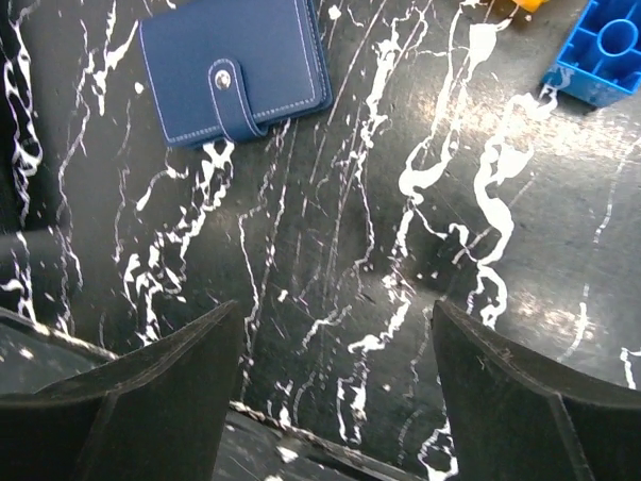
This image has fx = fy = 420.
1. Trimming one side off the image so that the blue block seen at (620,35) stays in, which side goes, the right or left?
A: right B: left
B: left
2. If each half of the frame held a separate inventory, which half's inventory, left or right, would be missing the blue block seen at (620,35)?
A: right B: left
B: left
